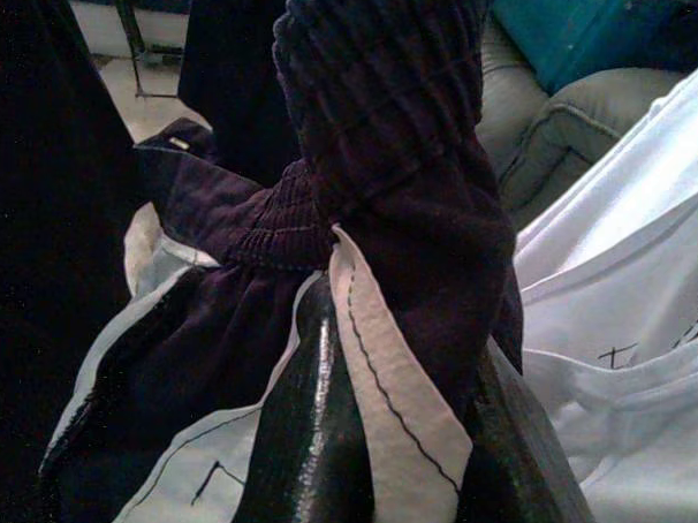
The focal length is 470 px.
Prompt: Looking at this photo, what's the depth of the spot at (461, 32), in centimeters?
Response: The spot at (461, 32) sits about 7.5 cm away.

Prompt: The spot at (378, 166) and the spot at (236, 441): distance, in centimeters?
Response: It's about 6.1 cm.

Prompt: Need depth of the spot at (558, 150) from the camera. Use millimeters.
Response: Depth: 649 mm.

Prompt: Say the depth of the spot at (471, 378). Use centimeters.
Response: I'd estimate 6.3 cm.

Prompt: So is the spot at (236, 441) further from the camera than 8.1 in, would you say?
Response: no

